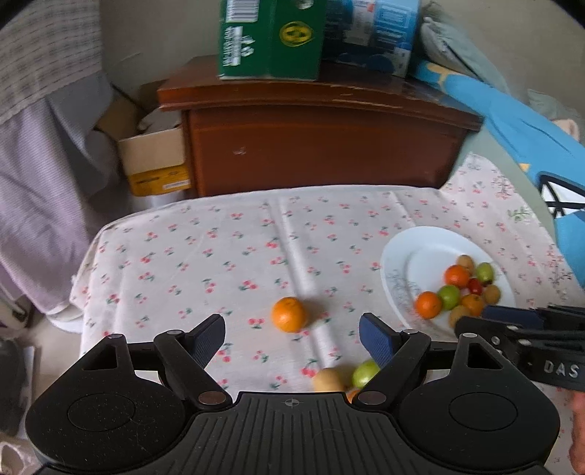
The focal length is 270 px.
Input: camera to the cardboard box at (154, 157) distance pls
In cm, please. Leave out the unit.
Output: 42.3
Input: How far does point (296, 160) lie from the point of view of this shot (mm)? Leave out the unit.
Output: 367
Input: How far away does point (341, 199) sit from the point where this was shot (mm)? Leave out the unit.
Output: 397
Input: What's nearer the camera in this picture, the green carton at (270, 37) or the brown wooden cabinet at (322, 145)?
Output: green carton
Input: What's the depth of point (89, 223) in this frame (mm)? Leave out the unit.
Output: 389
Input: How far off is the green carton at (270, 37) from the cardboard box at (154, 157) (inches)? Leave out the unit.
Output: 12.0
